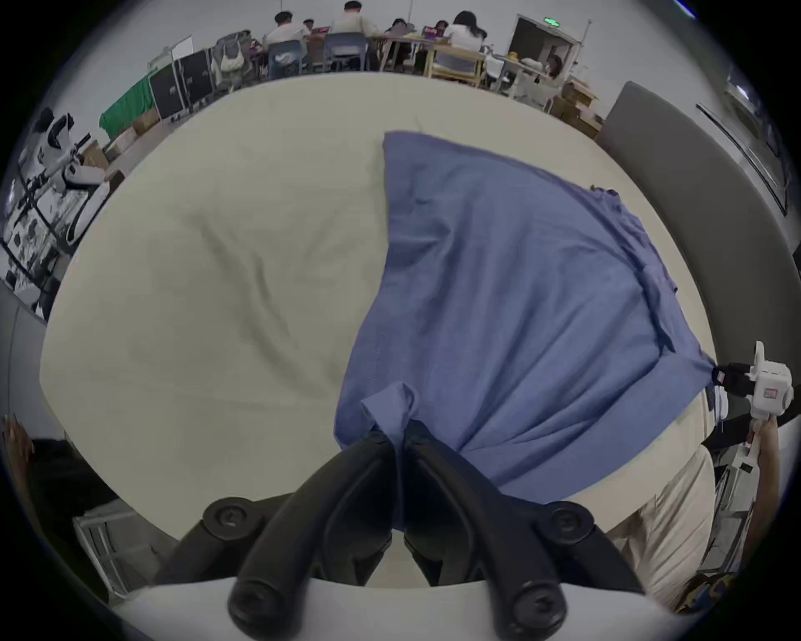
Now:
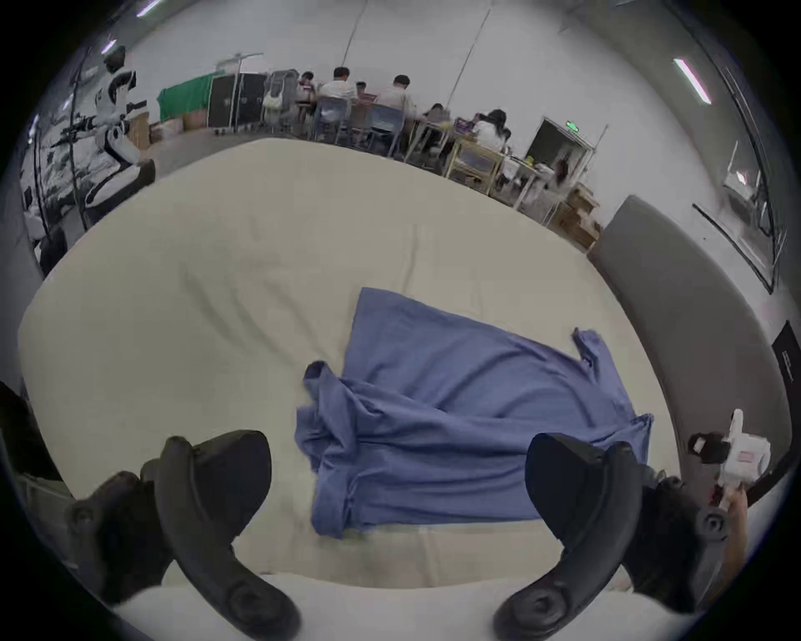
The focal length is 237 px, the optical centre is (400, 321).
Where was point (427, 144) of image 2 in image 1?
[398, 59]
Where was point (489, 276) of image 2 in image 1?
[506, 147]
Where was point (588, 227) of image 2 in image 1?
[589, 120]
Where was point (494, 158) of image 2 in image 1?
[474, 57]
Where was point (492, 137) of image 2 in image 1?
[467, 38]
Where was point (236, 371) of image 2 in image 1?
[265, 266]
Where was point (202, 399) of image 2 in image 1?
[231, 309]
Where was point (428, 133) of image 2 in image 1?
[396, 48]
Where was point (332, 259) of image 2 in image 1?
[340, 149]
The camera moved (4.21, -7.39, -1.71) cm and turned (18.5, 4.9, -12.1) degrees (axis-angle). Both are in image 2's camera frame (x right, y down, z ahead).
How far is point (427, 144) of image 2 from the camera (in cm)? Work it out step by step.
Match in image 1: (398, 59)
Lens distortion: too large to triangulate
Estimated depth ~ 346.5 cm
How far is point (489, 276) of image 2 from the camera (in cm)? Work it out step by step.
Match in image 1: (506, 147)
Lens distortion: too large to triangulate
Estimated depth ~ 50.3 cm
